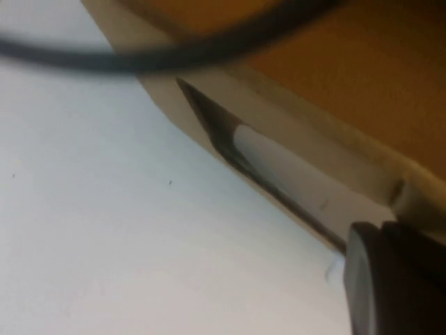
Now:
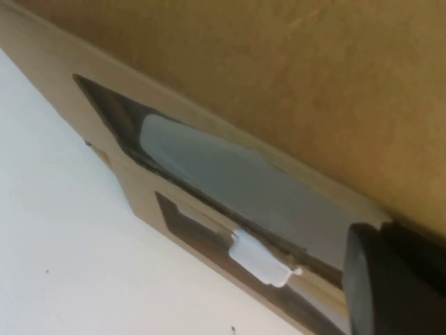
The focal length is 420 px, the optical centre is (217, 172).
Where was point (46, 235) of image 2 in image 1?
[172, 151]
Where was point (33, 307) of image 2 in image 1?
[158, 215]
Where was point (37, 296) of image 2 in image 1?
[163, 206]
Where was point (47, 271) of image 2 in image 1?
[172, 184]
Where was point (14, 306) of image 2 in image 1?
[140, 212]
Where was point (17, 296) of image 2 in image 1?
[143, 203]
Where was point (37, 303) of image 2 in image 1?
[163, 211]
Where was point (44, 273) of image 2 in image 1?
[170, 185]
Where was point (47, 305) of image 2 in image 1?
[172, 214]
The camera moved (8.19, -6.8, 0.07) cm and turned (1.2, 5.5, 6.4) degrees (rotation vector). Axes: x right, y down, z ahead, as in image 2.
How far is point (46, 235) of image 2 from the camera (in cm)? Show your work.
In image 1: (172, 151)
Lens distortion: small
Corrected for the turn = (172, 151) rotated by (-1.2, -5.5, -6.4) degrees = (129, 167)
Disparity in x = 129 - 46 = 83 px
Pixels from centre = 129 - 217 = -88 px
Depth = (focal length × move right - pixels from centre × move ahead) / disparity = (420 × 8.19 - (-88) × 0.07) / 83 = (3439.8 - (-6.16)) / 83 = 3445.96 / 83 = 41.5 cm
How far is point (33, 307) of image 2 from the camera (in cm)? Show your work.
In image 1: (158, 215)
Lens distortion: small
Corrected for the turn = (158, 215) rotated by (-1.2, -5.5, -6.4) degrees = (122, 233)
Disparity in x = 122 - 33 = 89 px
Pixels from centre = 122 - 217 = -95 px
Depth = (focal length × move right - pixels from centre × move ahead) / disparity = (420 × 8.19 - (-95) × 0.07) / 89 = (3439.8 - (-6.65)) / 89 = 3446.45 / 89 = 38.7 cm
